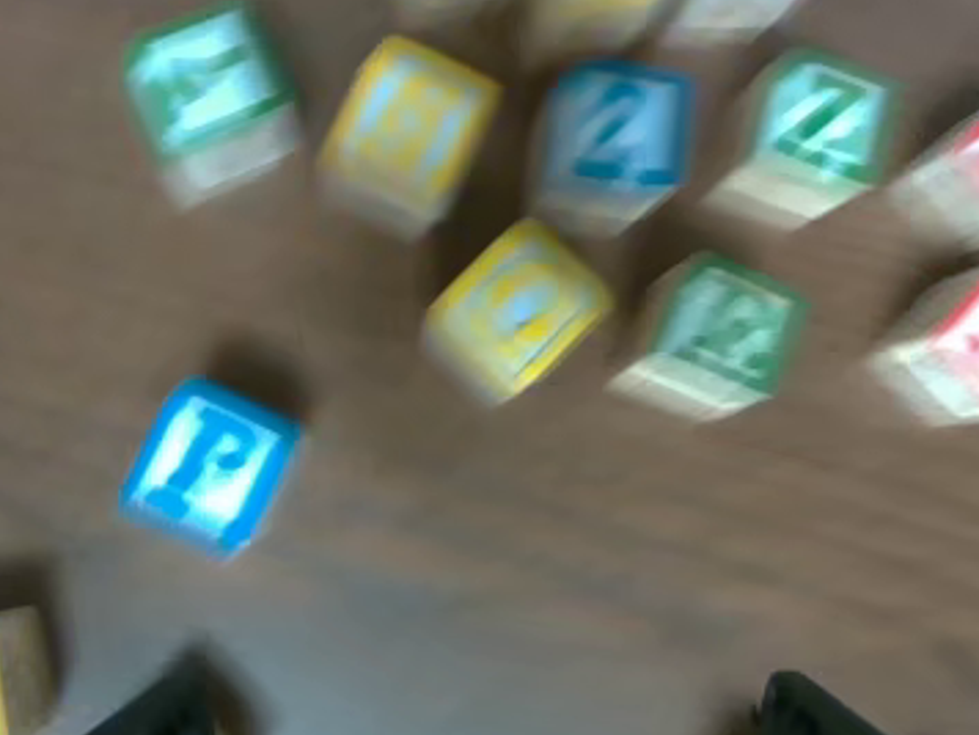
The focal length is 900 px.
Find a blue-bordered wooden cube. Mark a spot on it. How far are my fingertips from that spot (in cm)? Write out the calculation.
Where the fingertips would meet: pixel (468, 724), depth ≈ 9.5 cm
Blue-bordered wooden cube: pixel (215, 452), depth ≈ 20.3 cm
Forward = object depth − fingertip depth = 20.3 − 9.5 = 10.8 cm
Right of the fingertips ≈ -5.8 cm
Down from the fingertips ≈ -2.4 cm
Straight-line distance = √(forward² + right² + down²) = √(10.8² + (-5.8)² + (-2.4)²) = 12.5 cm
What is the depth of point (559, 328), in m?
0.215
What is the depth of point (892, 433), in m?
0.255
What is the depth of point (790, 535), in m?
0.249
